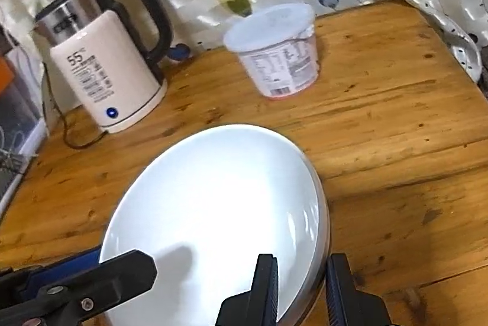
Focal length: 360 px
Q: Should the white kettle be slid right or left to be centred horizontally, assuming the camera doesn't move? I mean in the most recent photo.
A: right
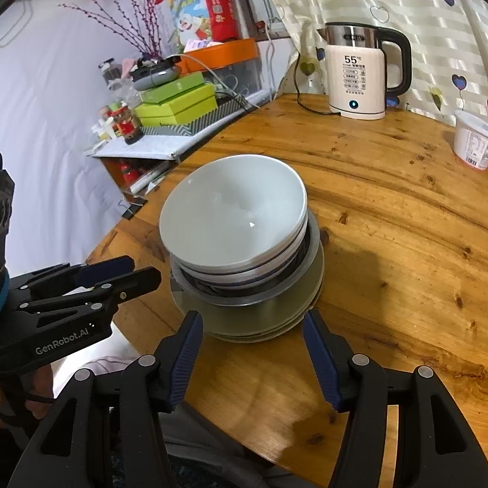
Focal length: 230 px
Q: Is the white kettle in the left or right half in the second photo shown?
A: right
